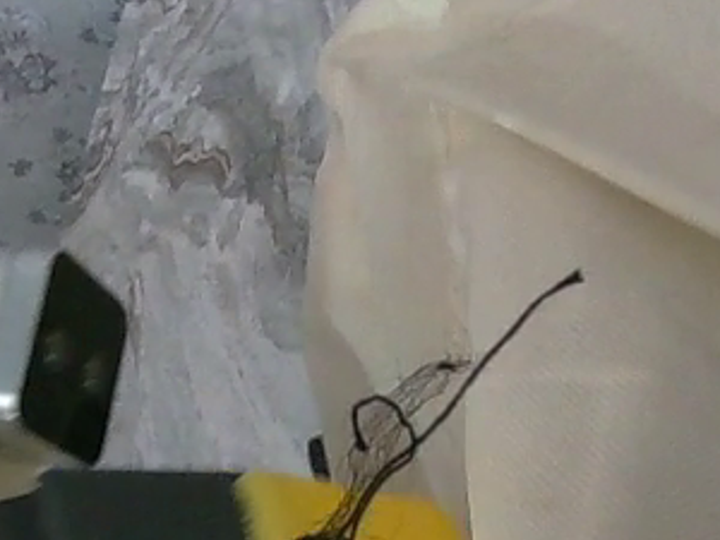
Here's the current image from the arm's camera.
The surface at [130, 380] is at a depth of 439 mm.
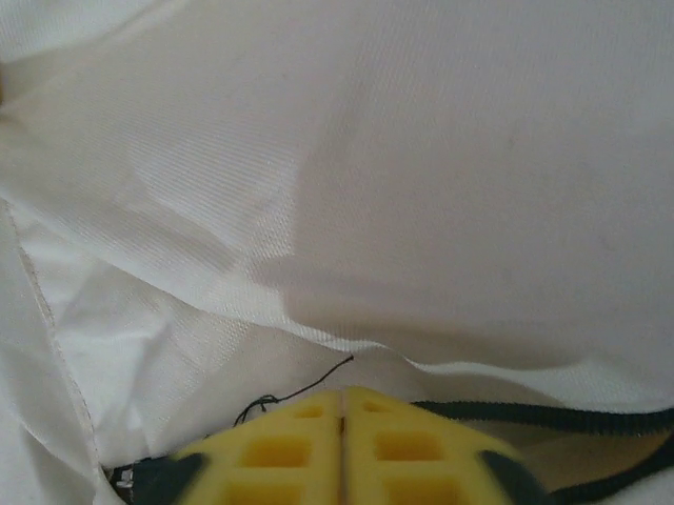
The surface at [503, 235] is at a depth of 115 mm.
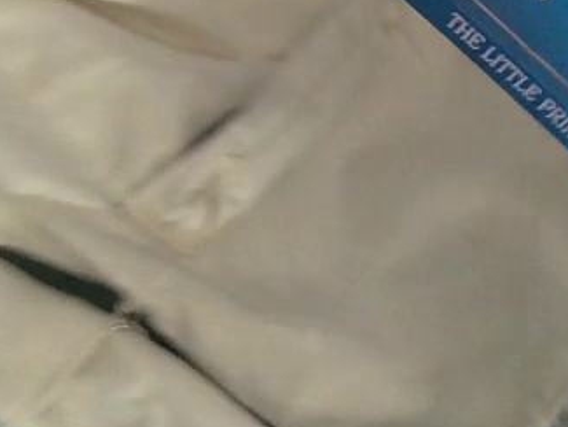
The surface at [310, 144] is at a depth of 320 mm.
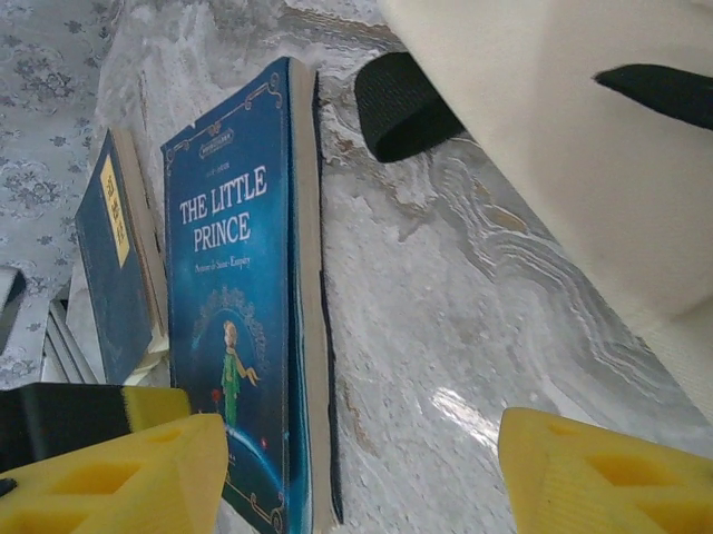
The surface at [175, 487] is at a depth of 70 mm.
